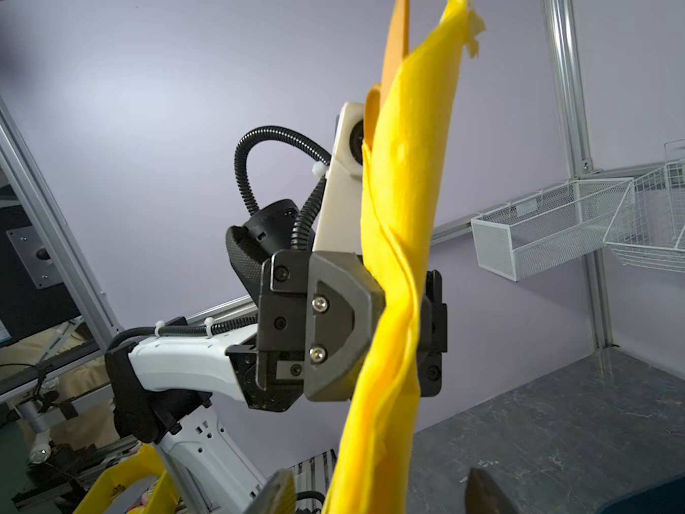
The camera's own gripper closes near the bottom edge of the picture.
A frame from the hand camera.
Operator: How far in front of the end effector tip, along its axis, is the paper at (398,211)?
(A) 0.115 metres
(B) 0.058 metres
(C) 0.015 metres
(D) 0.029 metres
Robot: D
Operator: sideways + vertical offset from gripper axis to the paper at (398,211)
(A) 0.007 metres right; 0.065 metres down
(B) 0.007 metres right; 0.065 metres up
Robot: B
